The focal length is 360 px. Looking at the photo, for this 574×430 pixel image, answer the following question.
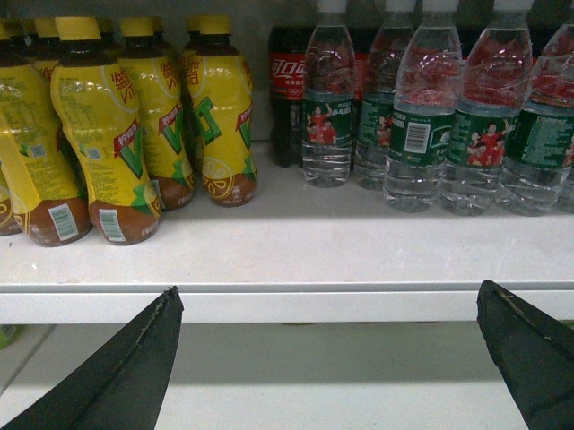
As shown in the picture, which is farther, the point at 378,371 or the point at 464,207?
the point at 378,371

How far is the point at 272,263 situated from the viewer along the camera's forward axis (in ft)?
1.12

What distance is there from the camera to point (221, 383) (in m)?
0.51

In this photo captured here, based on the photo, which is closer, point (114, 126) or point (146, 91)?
point (114, 126)

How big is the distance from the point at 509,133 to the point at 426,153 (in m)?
0.08

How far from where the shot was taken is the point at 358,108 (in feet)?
1.48

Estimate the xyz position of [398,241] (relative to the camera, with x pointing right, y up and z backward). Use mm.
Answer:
(108, -19, -372)

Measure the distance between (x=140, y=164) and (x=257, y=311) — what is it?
0.586ft

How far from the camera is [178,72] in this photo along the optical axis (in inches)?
14.86

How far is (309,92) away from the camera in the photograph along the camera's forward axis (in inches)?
16.83

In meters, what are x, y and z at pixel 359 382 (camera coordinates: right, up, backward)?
(0.093, -0.228, -0.513)

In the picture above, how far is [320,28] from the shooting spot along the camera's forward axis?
402mm

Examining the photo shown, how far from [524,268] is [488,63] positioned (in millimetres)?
197

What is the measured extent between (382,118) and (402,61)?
7.3 cm

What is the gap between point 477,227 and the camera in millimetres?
395

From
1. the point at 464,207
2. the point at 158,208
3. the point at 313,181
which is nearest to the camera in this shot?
the point at 158,208

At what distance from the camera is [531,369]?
0.08 meters

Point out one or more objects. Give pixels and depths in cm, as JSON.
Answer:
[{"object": "white shelf", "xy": [269, 259], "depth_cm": 34.7}]
